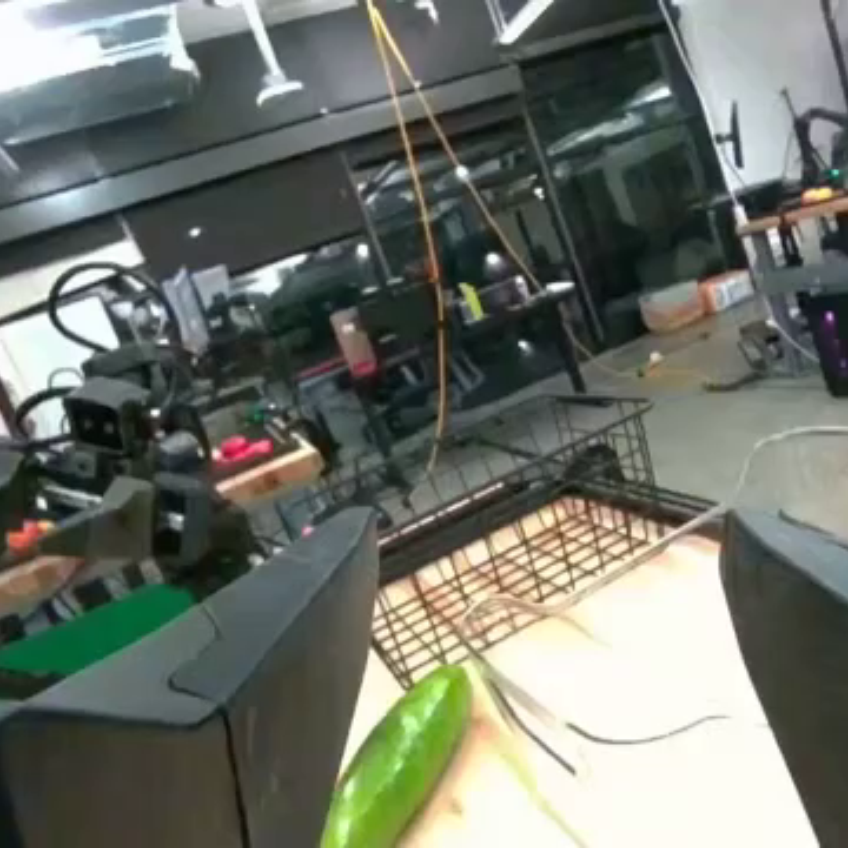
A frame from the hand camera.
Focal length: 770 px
How far is the green cucumber from the fingertips, broken down into sideways, up-down and forward-back? Reply in plain English.
Reaching the green cucumber means the fingers travel 0.063 m to the left, 0.261 m down and 0.229 m forward.
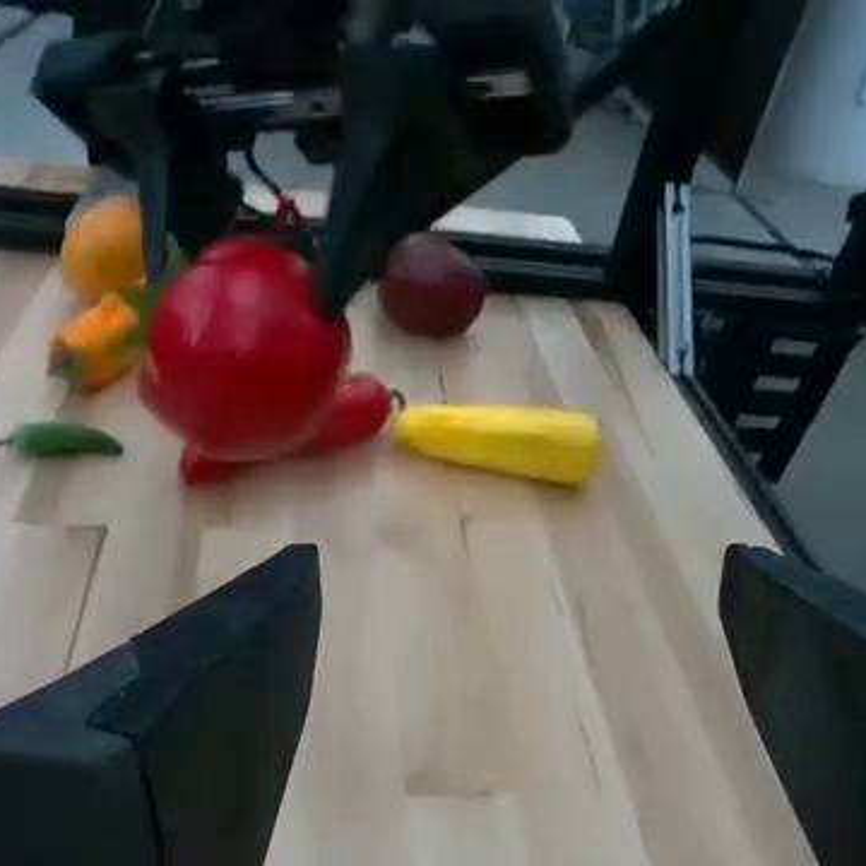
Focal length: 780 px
How far is the tomato at (246,359) from the fingertips, broken down into sideways, up-down and forward-back? Reply in plain English.
Reaching the tomato at (246,359) means the fingers travel 0.068 m to the left, 0.003 m up and 0.113 m forward.
